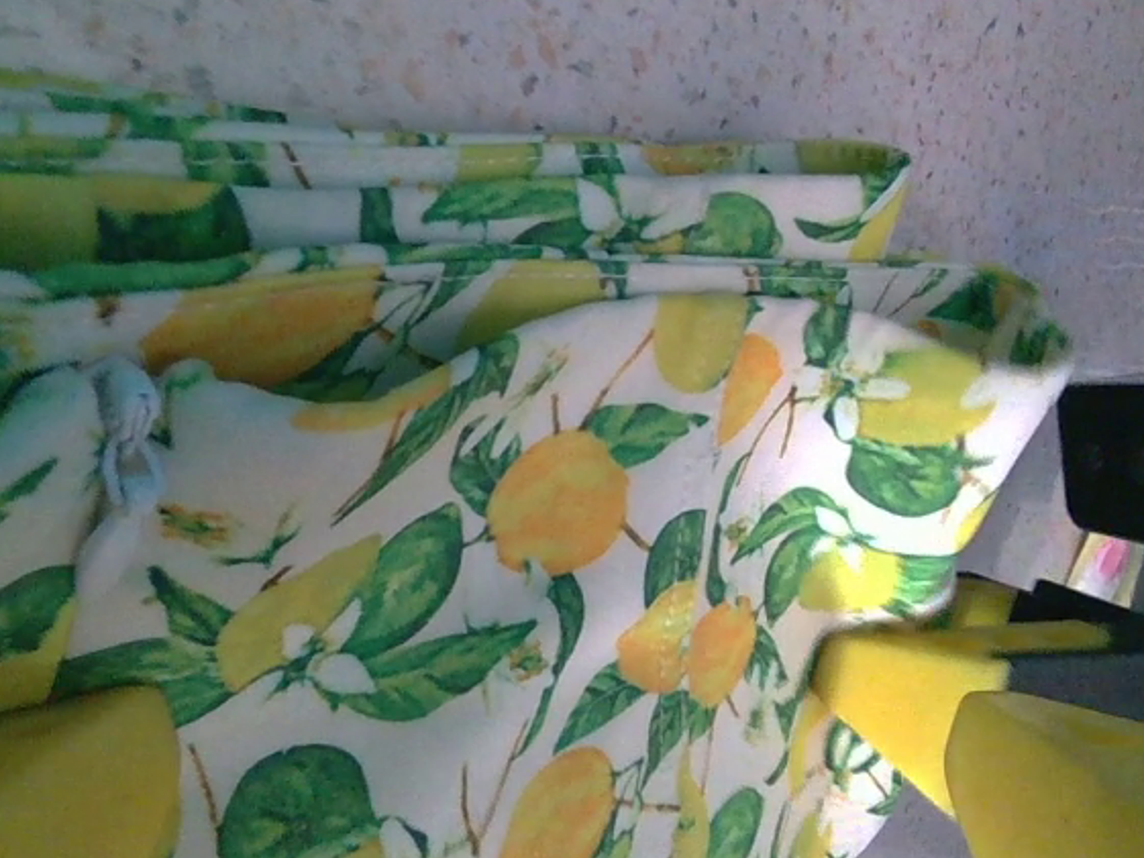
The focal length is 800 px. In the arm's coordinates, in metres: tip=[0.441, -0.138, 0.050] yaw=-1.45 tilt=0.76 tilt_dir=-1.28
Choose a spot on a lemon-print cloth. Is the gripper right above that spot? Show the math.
Lemon-print cloth: at (523, 514)
Where the gripper would land: (431, 640)
Offset right in the image ≈ 0.017 m
Offset up in the image ≈ 0.015 m
Image right, in the arm's axes = (cos(yaw), sin(yaw)) = (cos(-1.45), sin(-1.45)) = (0.121, -0.993)
Image up, in the arm's axes = (-sin(yaw), cos(yaw)) = (0.993, 0.121)
Move = offset right × image right + offset up × image up = 0.017 × (0.121, -0.993) + 0.015 × (0.993, 0.121) = (0.017, -0.015) m
New position = tip + move = (0.441, -0.138) + (0.017, -0.015) = (0.458, -0.153) m
Distance to move = √(0.017² + (-0.015)²) = 0.023 m
Lined up (within 0.02 m)? 0.023 ≥ 0.02, so no
